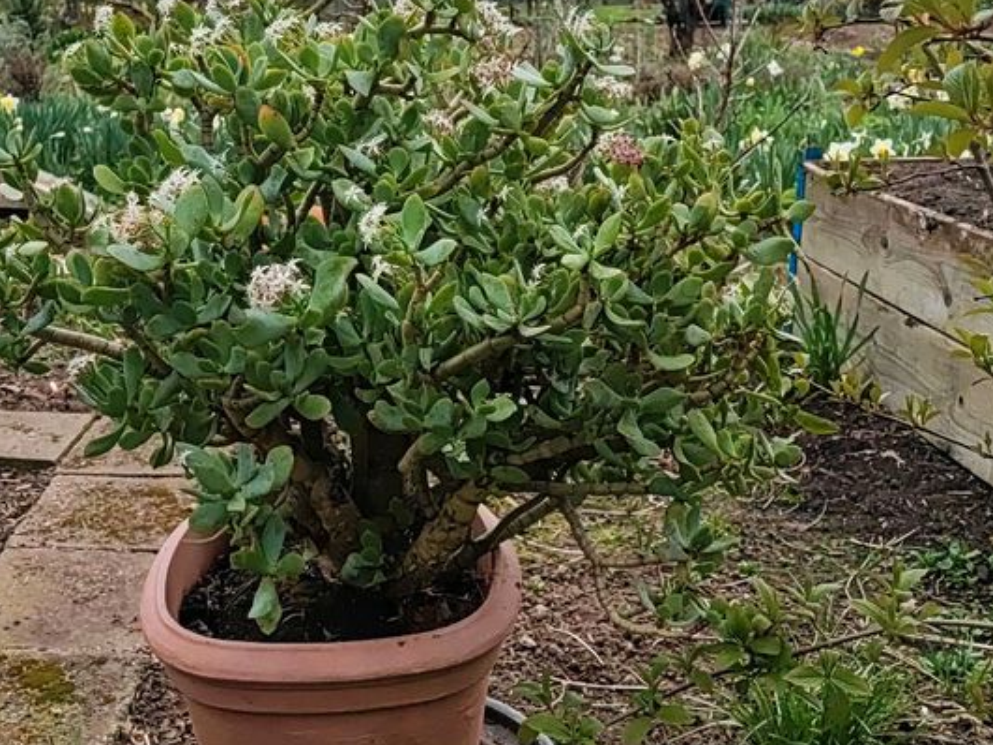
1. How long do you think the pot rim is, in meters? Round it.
0.4 m
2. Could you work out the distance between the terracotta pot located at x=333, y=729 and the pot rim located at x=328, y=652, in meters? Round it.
0.1 m
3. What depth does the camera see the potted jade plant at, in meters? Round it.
1.5 m
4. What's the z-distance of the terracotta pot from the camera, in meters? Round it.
1.7 m
